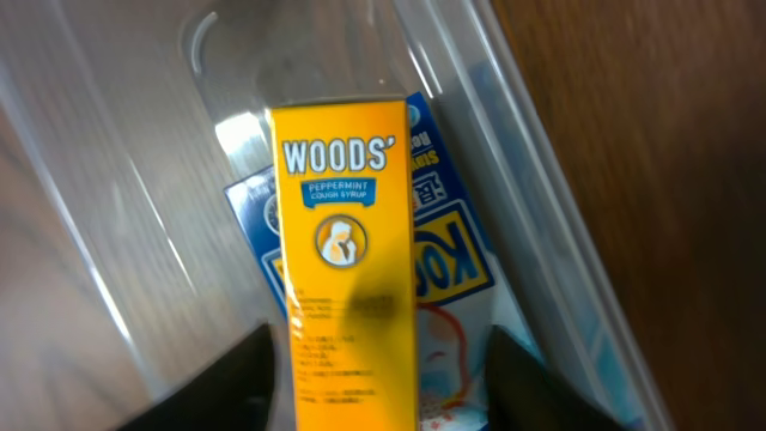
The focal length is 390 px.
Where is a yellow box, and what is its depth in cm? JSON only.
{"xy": [341, 141], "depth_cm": 11.2}
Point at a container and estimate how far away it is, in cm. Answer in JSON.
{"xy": [141, 87], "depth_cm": 20.9}
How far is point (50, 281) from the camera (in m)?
0.228
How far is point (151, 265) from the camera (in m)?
0.220
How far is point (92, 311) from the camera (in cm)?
22.8
